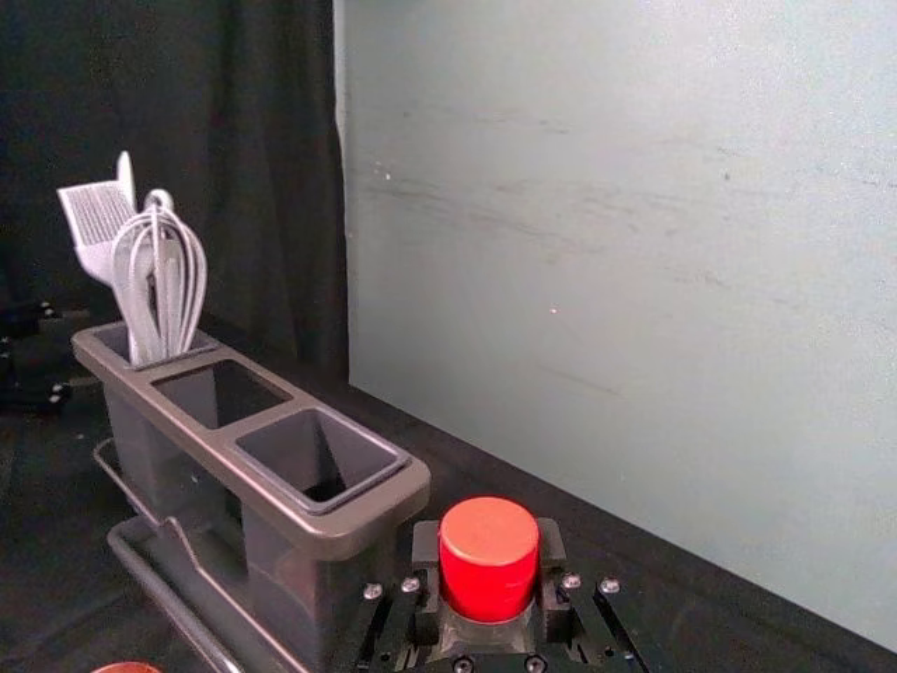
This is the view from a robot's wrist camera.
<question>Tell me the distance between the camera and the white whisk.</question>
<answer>Somewhere near 0.298 meters.</answer>
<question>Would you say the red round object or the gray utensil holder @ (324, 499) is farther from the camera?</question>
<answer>Farther: the gray utensil holder</answer>
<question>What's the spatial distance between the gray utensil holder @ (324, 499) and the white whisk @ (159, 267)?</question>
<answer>It's about 0.154 meters.</answer>
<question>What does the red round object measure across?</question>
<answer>Approximately 0.021 meters.</answer>
